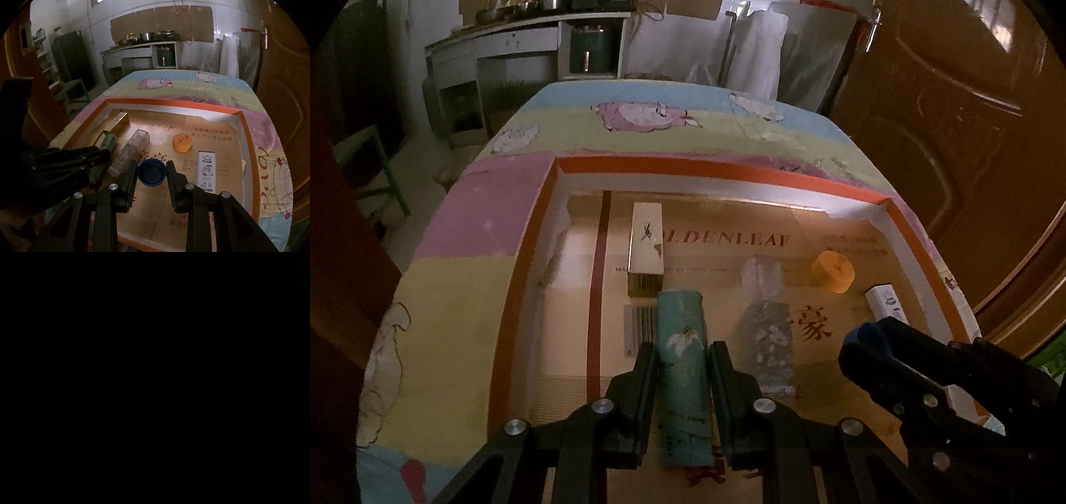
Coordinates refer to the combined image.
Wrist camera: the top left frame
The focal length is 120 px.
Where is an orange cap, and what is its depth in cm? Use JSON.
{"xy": [182, 142], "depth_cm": 16.8}
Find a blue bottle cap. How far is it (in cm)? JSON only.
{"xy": [152, 171], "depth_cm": 11.5}
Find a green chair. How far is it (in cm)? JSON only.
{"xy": [84, 89], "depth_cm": 136.1}
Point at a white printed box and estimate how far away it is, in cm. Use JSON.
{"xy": [207, 171], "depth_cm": 13.2}
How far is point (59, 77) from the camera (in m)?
1.68
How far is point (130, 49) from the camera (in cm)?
134.7
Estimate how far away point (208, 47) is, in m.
1.34
